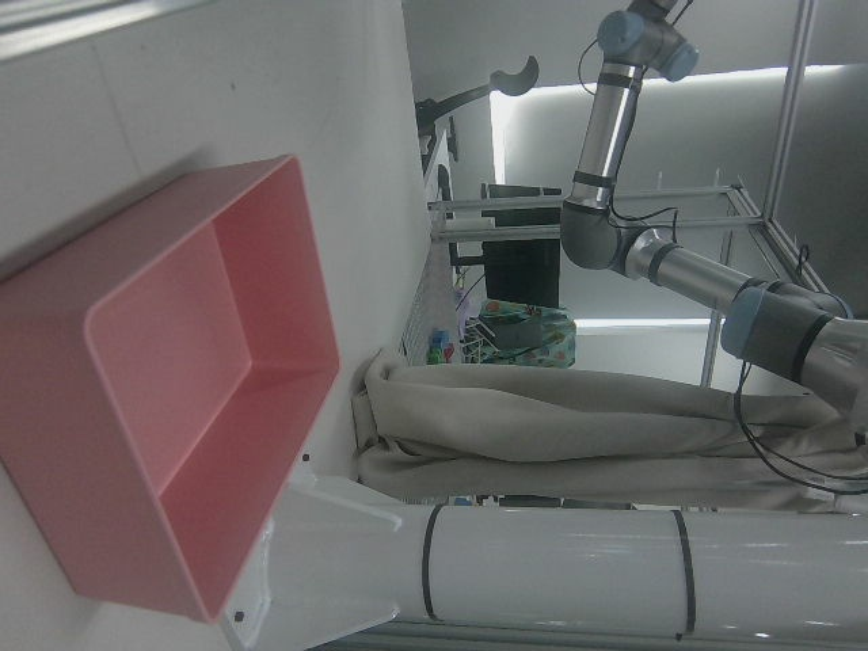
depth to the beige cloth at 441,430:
100.6 centimetres
